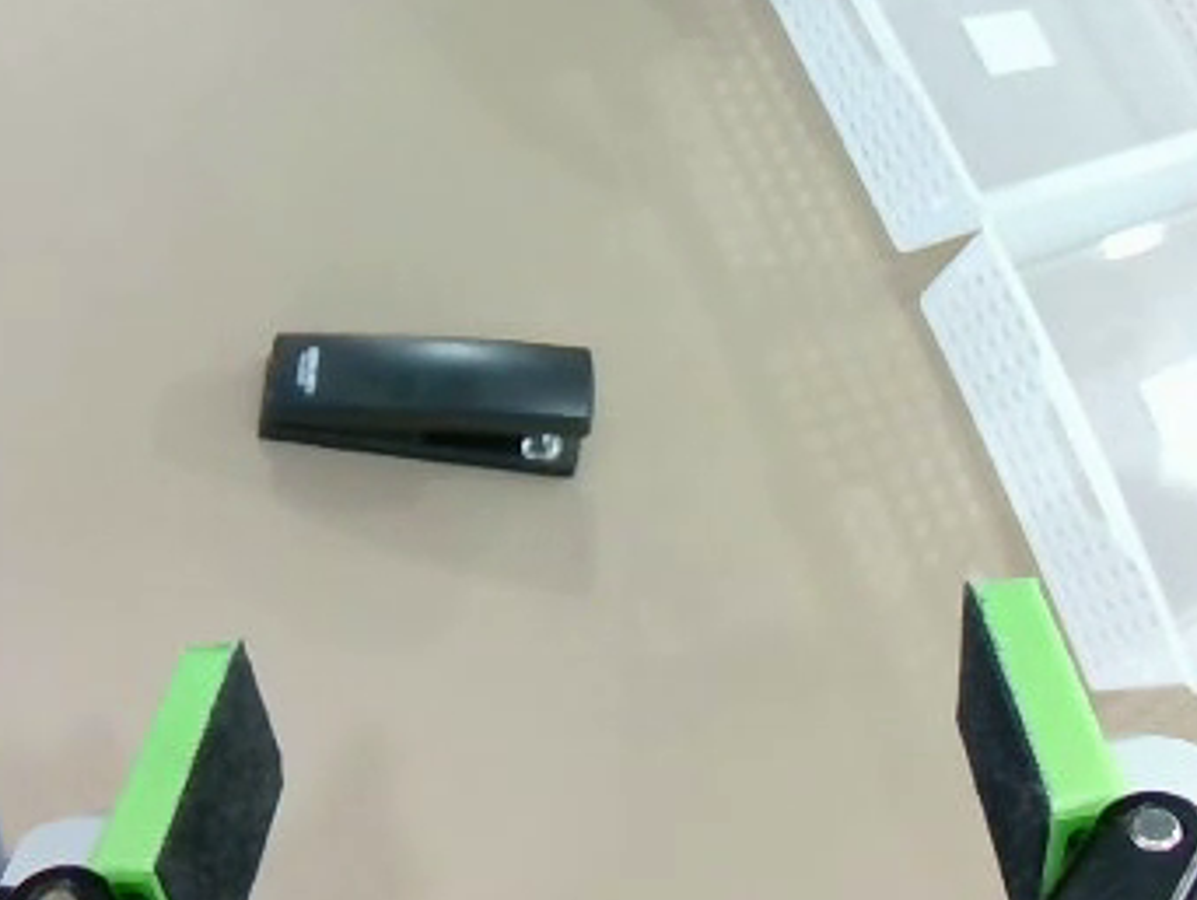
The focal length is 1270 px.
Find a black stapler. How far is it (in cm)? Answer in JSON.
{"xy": [502, 404], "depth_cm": 42.8}
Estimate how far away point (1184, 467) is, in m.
0.553
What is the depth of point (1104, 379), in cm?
56.0
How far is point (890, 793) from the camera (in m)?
0.458
